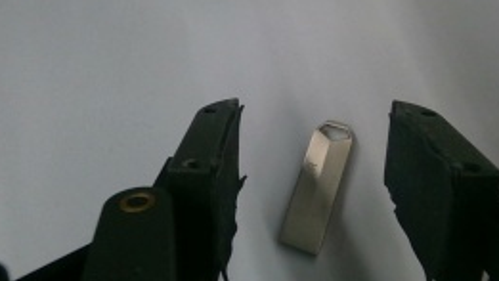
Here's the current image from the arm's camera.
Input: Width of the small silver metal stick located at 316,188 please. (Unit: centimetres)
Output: about 1.2 centimetres
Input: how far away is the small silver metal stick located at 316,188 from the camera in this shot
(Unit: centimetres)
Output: about 12.3 centimetres
